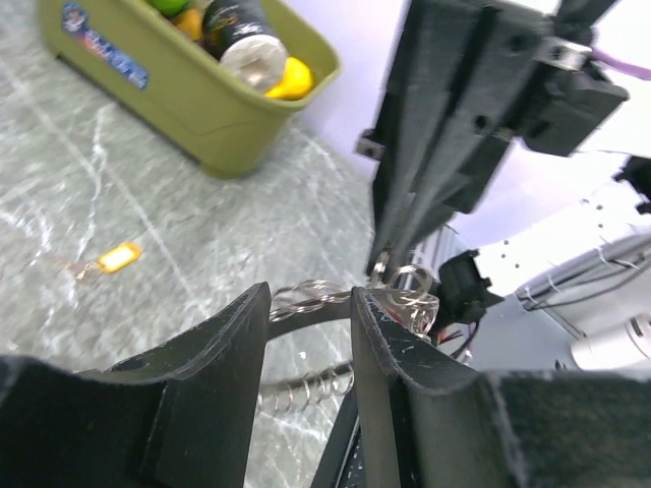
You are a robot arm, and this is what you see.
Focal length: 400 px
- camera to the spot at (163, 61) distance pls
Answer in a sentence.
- Looking through the camera, the spot at (163, 61) is about 18.1 inches away.
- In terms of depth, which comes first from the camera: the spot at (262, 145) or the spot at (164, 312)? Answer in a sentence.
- In the depth comparison of the spot at (262, 145) and the spot at (164, 312), the closer one is the spot at (164, 312).
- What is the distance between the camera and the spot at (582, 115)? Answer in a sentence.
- From where the picture was taken, the spot at (582, 115) is about 7.5 inches away.
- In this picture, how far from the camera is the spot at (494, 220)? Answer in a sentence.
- The camera is separated from the spot at (494, 220) by 32.7 inches.
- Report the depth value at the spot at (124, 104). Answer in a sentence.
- Along the camera's viewing axis, the spot at (124, 104) is 22.1 inches out.
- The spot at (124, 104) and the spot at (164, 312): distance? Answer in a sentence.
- A straight line from the spot at (124, 104) to the spot at (164, 312) would be 12.7 inches long.
